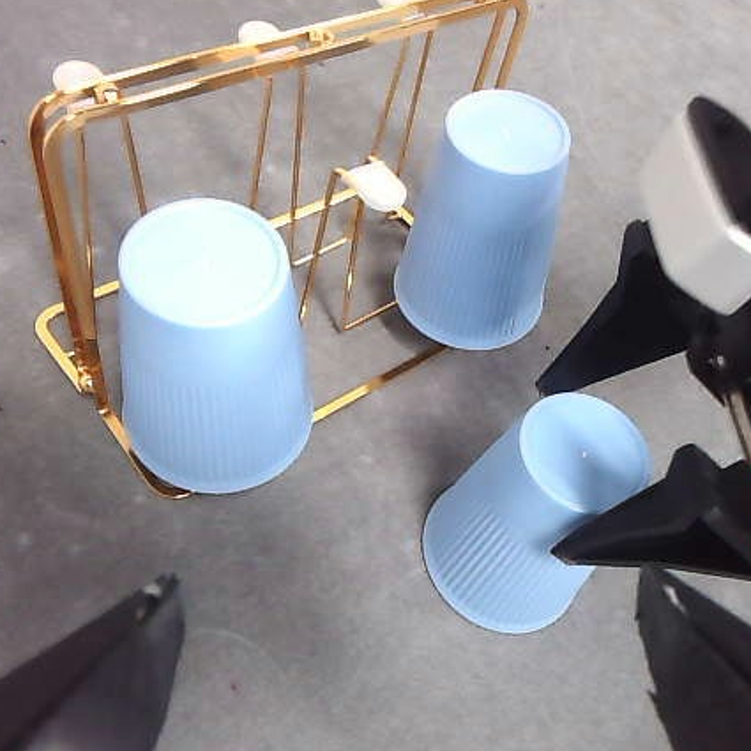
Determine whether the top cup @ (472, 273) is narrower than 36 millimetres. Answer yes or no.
no
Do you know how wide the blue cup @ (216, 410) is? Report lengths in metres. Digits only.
0.07
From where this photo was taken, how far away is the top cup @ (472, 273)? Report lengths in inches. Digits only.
15
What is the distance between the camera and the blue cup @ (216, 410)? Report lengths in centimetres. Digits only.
30
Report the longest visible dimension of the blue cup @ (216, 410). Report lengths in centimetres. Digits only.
12
